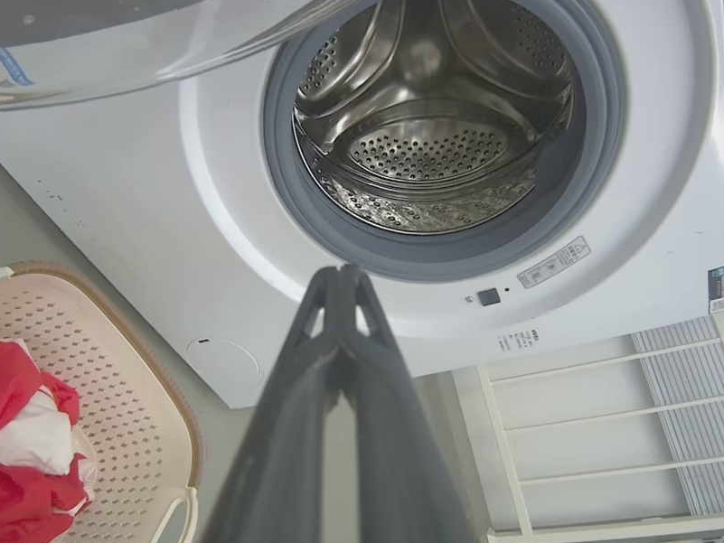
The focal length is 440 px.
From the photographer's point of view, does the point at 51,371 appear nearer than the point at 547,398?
Yes

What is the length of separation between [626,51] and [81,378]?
24.50 inches

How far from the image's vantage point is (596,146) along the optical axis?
1.353 feet

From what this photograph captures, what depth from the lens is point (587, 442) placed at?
5.152 feet

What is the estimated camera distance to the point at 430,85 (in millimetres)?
763

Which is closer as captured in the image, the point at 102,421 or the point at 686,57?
the point at 686,57

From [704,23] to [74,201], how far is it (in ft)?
2.10

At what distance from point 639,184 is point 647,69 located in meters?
0.11

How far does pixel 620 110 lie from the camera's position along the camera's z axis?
1.294ft

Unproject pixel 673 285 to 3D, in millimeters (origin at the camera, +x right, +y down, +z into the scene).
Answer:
(335, 15, 483)

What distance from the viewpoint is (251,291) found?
1.840ft

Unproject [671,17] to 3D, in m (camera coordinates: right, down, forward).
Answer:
(0.244, -0.200, 0.340)

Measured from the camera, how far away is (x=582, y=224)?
469mm

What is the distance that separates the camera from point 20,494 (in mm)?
364

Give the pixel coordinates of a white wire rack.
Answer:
(631, 446)

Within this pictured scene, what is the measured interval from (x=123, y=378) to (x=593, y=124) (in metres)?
0.54

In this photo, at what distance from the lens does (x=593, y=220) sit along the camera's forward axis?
1.523 ft

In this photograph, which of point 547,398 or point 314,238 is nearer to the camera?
point 314,238
